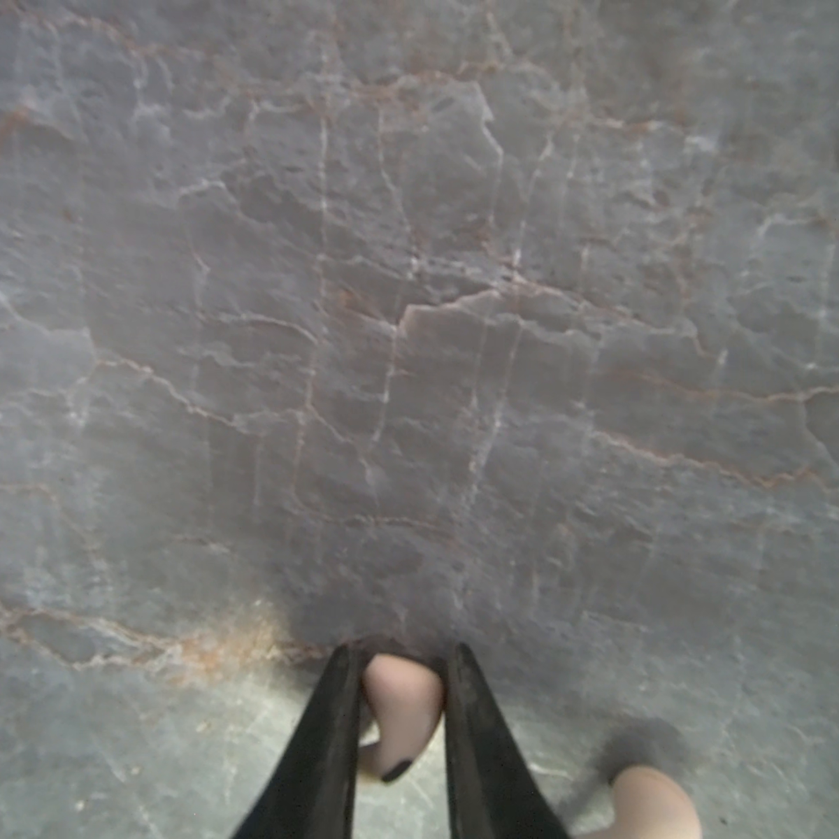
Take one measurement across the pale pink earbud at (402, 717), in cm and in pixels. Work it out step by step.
True span ≈ 2.2 cm
Edges: (401, 774), (404, 658)
Apparent span = √((404 − 401)² + (774 − 658)²) = 116 px
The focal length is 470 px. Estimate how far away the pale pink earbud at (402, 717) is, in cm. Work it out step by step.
Distance = focal length × true span / apparent span = 470 × 2.2 / 116 = 8.9 cm
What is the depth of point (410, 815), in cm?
10.2
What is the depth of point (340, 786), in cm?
7.8
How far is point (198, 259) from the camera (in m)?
0.087
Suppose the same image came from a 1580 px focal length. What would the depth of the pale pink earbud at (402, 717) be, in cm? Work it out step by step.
Distance = focal length × true span / apparent span = 1580 × 2.2 / 116 = 30.0 cm
